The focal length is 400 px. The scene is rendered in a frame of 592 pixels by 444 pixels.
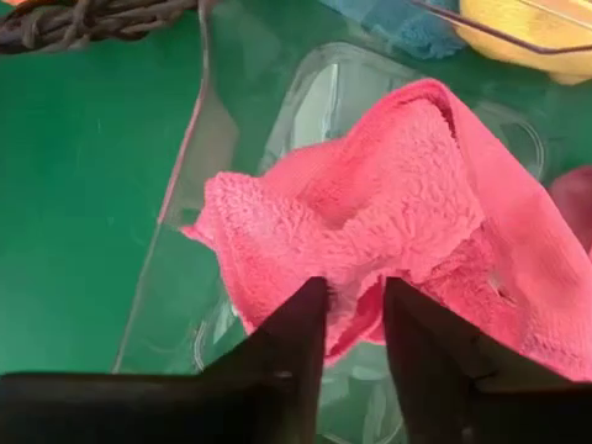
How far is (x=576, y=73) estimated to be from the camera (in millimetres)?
179

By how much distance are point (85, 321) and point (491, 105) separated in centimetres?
28.9

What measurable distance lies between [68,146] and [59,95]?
31 millimetres

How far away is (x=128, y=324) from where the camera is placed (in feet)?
0.890

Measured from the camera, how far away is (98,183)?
0.258 metres

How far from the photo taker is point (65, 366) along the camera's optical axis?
0.931ft

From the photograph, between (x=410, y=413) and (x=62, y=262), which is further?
(x=62, y=262)

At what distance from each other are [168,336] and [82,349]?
0.067 metres

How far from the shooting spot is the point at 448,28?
0.623 feet

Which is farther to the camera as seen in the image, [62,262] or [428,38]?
[62,262]

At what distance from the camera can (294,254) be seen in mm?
107

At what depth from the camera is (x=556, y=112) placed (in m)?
0.205

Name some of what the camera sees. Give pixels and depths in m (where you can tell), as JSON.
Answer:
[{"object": "pink towel", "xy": [401, 210], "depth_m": 0.107}, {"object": "clear plastic tray", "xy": [315, 111]}]

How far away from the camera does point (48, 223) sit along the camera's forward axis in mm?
270

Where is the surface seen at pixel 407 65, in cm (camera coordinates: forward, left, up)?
(21.0, -5.9, 8.2)

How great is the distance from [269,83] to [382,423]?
218 mm

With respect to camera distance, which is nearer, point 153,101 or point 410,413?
point 410,413

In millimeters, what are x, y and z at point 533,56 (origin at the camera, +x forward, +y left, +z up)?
(173, -105, 73)
